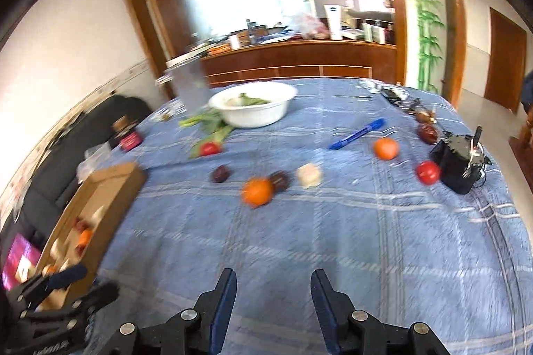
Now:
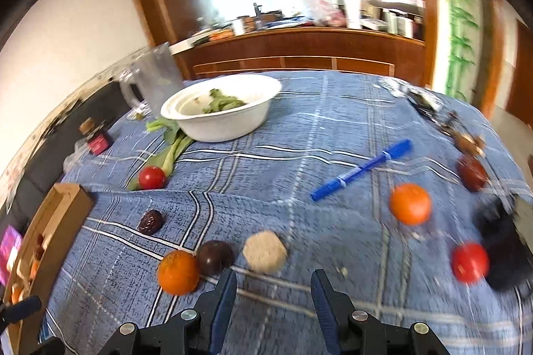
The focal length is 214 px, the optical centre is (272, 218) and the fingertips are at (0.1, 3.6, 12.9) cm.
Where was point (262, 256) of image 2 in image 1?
[310, 173]
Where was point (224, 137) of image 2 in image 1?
[260, 123]
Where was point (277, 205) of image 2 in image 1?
[311, 152]
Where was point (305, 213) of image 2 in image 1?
[328, 155]
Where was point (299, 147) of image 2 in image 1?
[313, 127]
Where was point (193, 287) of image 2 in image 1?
[266, 201]
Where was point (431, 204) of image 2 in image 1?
[398, 147]
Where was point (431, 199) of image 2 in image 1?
[397, 145]
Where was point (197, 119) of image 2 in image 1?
[240, 110]
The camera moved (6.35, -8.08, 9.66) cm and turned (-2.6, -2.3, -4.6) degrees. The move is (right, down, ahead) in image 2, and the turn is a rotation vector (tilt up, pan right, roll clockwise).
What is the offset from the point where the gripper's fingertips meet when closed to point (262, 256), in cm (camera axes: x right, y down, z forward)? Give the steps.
Match in image 1: (310, 173)
Lens distortion: small
Without the rotation = (310, 173) rotated by (2.6, 2.3, 4.6) degrees = (323, 166)
Disparity in y = 166 − 256 = -90 px
Pixels from centre = 166 − 218 = -52 px
Depth = (focal length × move down − pixels from centre × move ahead) ÷ disparity = (214 × (-8.08) − (-52) × 9.66) ÷ (-90) = (-1729.12 − (-502.32)) ÷ (-90) = -1226.8 ÷ (-90) = 13.6 cm
Right of the camera = (x − centre x) × depth ÷ focal length = (262 − 272) × 13.6 ÷ 214 = -0.6 cm
Down from the camera = (y − centre y) × depth ÷ focal length = (256 − 218) × 13.6 ÷ 214 = 2.4 cm
From the fingertips = (right, down, depth) − fingertips = (-0.6, 2.4, 13.6) − (0.1, 3.6, 12.9) = (-0.7, -1.2, 0.7) cm
Would closing now pinch that exact spot? maybe
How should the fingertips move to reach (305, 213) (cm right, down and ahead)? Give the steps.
Match in image 1: (328, 155)
Lens distortion: too large to triangulate
Depth by eye ≈ 15.1 cm
Right of the camera = (x − centre x) × depth ÷ focal length = (305 − 272) × 15.1 ÷ 214 = 2.3 cm
Down from the camera = (y − centre y) × depth ÷ focal length = (213 − 218) × 15.1 ÷ 214 = -0.4 cm
From the fingertips = (right, down, depth) − fingertips = (2.3, -0.4, 15.1) − (0.1, 3.6, 12.9) = (2.2, -4.0, 2.2) cm
Would closing now pinch that exact spot? no
